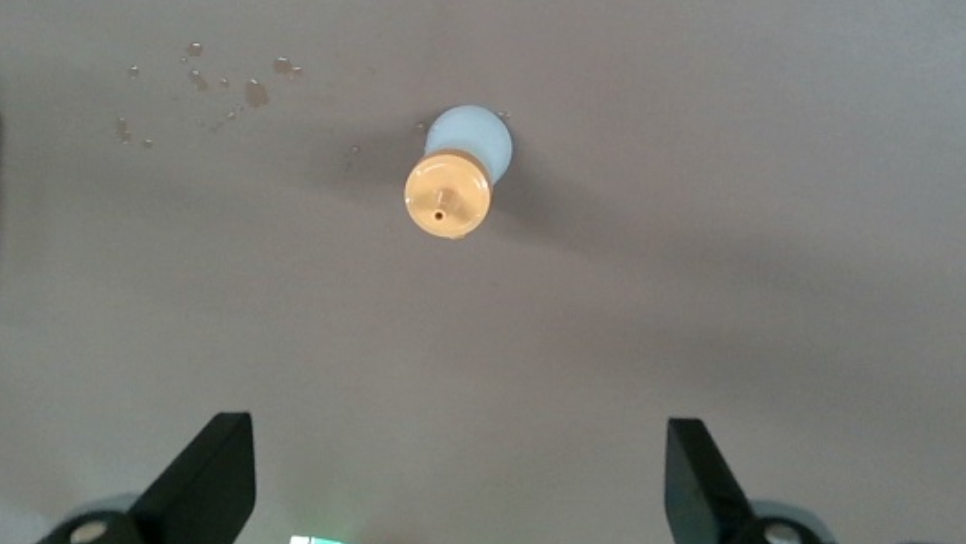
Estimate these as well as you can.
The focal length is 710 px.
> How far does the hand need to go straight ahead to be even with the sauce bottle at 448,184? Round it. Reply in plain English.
Roughly 11 inches ahead of the tips.
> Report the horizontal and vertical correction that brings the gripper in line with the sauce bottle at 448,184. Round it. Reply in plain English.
You'd go 1 inch left and 1 inch up.
